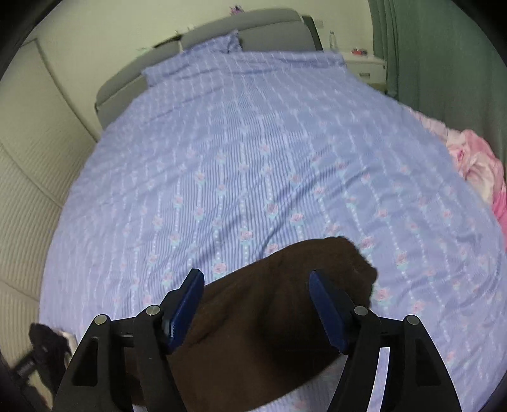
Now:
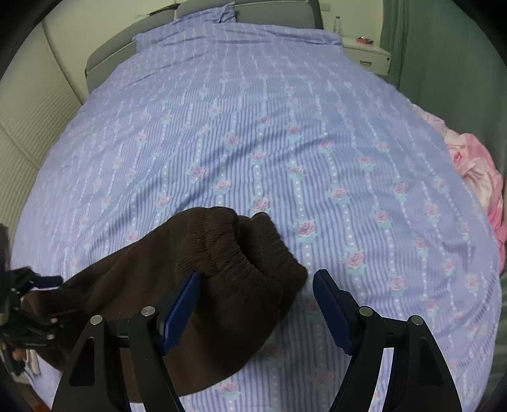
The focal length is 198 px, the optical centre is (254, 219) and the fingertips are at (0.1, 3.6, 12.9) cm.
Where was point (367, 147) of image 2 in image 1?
[394, 173]
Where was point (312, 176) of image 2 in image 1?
[363, 202]
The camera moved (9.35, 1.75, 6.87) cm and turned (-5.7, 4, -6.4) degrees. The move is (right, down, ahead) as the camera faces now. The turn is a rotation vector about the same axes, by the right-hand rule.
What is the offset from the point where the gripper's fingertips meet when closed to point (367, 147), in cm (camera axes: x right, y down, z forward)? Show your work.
Same point in image 1: (394, 173)
Lens distortion: too large to triangulate
Depth ≈ 25.5 cm
Right of the camera ≈ 17.4 cm
Down from the camera ≈ -11.1 cm
From the fingertips = (right, down, depth) - fingertips = (17.4, -11.1, 25.5) - (0.1, 3.6, 12.9) = (17.3, -14.7, 12.6) cm
Between the fingers? no
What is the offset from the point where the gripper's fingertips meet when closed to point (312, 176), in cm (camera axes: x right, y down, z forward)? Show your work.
Same point in image 1: (363, 202)
Lens distortion: too large to triangulate
Depth ≈ 24.1 cm
Right of the camera ≈ 7.4 cm
Down from the camera ≈ -5.5 cm
From the fingertips = (right, down, depth) - fingertips = (7.4, -5.5, 24.1) - (0.1, 3.6, 12.9) = (7.3, -9.1, 11.2) cm
Between the fingers? no
